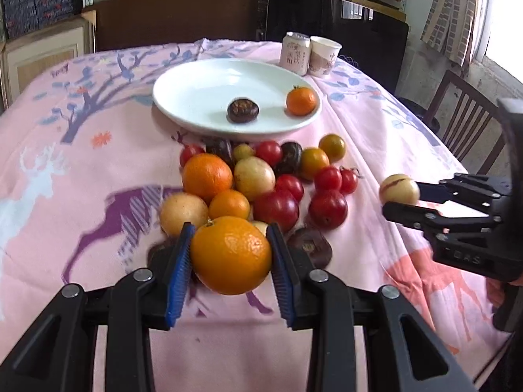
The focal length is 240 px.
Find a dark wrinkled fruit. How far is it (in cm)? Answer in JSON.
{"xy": [304, 238], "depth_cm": 19.1}
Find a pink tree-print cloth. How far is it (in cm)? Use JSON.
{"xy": [58, 199], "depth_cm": 22.2}
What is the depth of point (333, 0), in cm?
96.4
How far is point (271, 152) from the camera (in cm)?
24.6
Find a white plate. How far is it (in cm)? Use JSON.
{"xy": [194, 94], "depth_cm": 38.7}
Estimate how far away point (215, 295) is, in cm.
17.2
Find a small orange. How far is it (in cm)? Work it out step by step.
Pixel: (230, 252)
Opposite edges: (197, 275), (264, 236)
Size in pixels = sqrt((264 - 197)**2 + (275 - 236)**2) = 78 px
True size ~ 3.3 cm
Depth = focal length * true size / size in pixels = 240 * 3.3 / 78 = 10.2 cm
